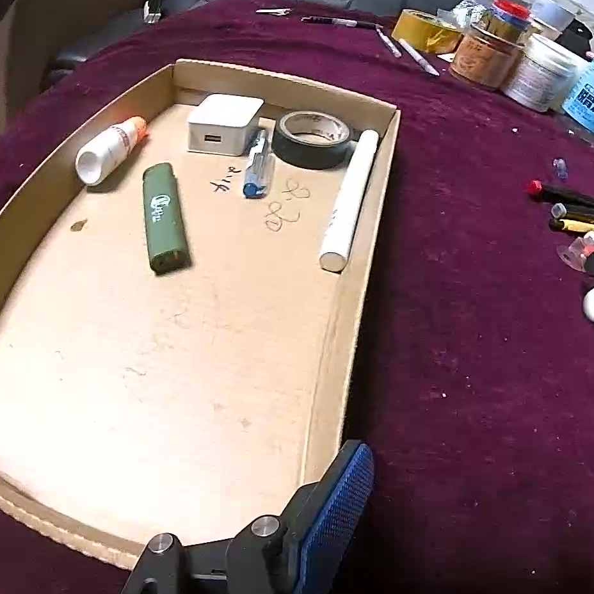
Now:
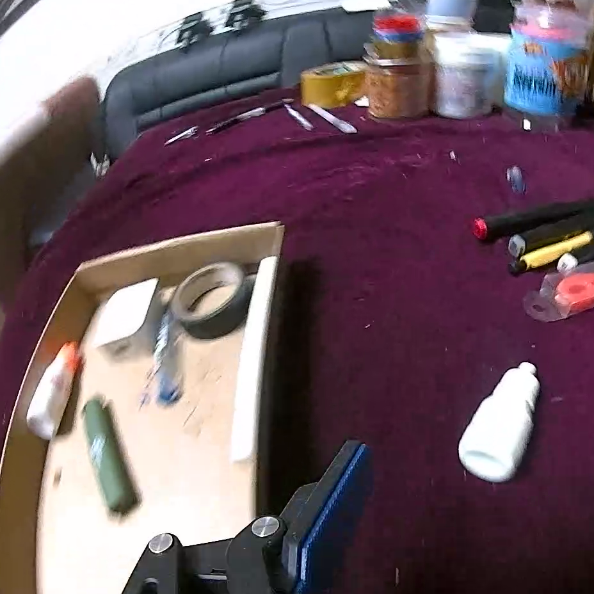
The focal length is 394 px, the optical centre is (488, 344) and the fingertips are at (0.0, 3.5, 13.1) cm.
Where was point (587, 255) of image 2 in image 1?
out of view
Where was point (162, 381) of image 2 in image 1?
[252, 176]
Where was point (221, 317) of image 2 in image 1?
[325, 153]
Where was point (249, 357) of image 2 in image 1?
[350, 190]
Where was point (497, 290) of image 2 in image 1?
[537, 234]
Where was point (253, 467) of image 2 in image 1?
[344, 271]
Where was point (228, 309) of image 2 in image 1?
[332, 151]
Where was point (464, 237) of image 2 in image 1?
[517, 189]
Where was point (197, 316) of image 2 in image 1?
[305, 142]
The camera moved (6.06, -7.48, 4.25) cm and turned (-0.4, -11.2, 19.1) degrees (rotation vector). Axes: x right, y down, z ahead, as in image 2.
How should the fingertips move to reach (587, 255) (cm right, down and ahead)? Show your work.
Same point in image 1: out of view, so can't triangulate
Estimated depth ≈ 27.2 cm
Right of the camera ≈ 7.1 cm
Down from the camera ≈ -6.4 cm
From the fingertips = (right, down, depth) − fingertips = (7.1, -6.4, 27.2) − (0.0, 3.5, 13.1) = (7.1, -9.9, 14.1) cm
Between the fingers? no
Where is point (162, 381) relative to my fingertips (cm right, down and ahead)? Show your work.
Same point in image 1: (252, 176)
Lens distortion: too large to triangulate
Estimated depth ≈ 16.5 cm
Right of the camera ≈ -18.4 cm
Down from the camera ≈ 2.1 cm
From the fingertips = (right, down, depth) − fingertips = (-18.4, 2.1, 16.5) − (0.0, 3.5, 13.1) = (-18.4, -1.4, 3.4) cm
Between the fingers? no
